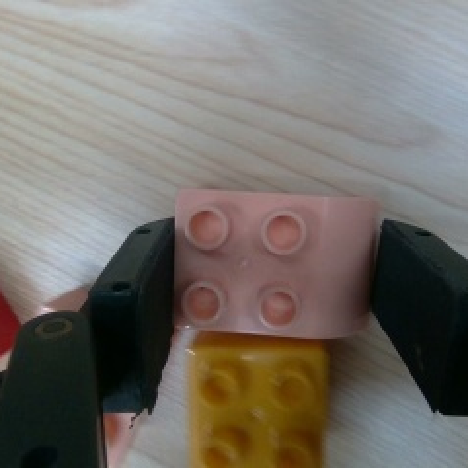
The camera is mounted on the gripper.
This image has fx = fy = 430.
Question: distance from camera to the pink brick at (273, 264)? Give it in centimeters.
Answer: 8.7 centimeters

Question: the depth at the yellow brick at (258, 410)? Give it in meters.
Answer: 0.084 meters

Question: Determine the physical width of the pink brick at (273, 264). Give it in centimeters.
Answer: 2.9 centimeters

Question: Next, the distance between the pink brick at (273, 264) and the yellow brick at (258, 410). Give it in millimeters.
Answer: 29 millimeters

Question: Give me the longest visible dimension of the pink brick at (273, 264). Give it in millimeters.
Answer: 41 millimeters

